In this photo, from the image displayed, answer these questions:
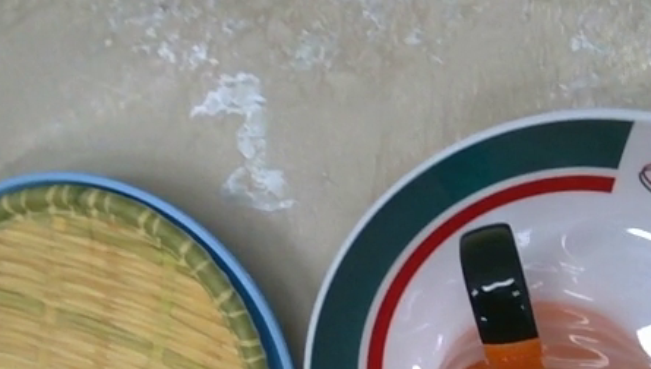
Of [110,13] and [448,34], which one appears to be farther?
[110,13]

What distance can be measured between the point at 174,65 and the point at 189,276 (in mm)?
90

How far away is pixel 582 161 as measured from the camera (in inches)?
8.30

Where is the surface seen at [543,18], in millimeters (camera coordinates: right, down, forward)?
(81, -62, 238)

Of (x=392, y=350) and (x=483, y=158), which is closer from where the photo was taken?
(x=483, y=158)

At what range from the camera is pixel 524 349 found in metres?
0.161

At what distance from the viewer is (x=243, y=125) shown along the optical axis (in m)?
0.272

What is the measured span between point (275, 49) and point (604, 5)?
0.127 metres

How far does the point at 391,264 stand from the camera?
0.760ft

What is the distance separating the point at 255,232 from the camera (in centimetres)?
27.4

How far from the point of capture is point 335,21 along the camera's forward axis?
259 millimetres

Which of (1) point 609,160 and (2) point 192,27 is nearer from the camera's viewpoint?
(1) point 609,160

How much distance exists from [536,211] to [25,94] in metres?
0.229

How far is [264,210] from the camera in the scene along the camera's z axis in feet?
0.894

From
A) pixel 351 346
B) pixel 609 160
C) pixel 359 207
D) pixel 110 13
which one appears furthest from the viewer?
pixel 110 13

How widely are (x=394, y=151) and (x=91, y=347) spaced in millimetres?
159

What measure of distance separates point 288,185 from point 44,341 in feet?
0.436

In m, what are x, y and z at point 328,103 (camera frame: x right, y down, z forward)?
(0.002, -0.032, 0.262)

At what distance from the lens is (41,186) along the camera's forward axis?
268 mm

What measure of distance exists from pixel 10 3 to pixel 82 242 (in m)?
0.113

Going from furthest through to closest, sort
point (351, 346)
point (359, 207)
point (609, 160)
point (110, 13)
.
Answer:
point (110, 13) > point (359, 207) > point (351, 346) > point (609, 160)

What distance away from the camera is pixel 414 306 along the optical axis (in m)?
0.237

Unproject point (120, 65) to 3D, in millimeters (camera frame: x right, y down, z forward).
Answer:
(-88, -51, 285)
